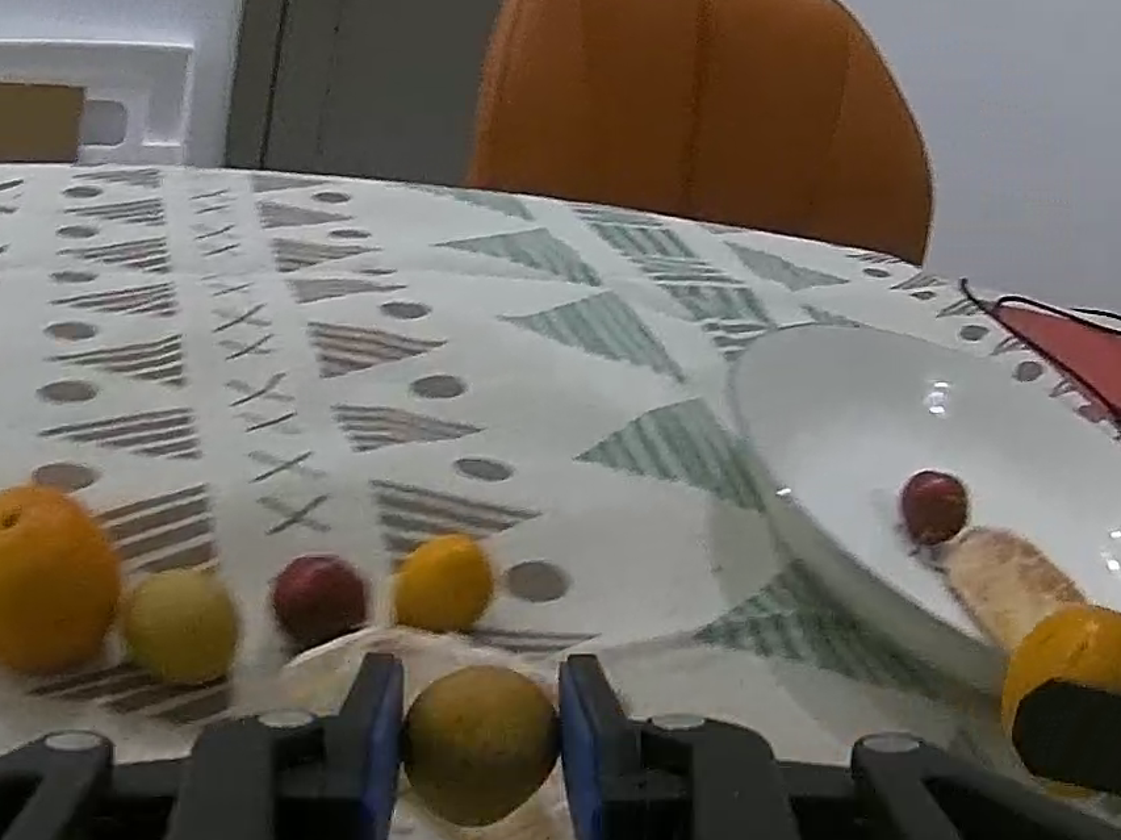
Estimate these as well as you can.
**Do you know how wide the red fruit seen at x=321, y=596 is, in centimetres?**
2.3 centimetres.

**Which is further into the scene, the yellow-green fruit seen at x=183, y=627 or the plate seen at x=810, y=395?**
The plate.

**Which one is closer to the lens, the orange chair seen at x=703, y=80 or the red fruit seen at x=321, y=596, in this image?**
The red fruit.

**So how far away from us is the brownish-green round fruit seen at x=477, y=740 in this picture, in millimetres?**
126 millimetres.

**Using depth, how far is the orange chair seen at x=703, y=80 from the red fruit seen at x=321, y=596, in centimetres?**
73.4 centimetres.

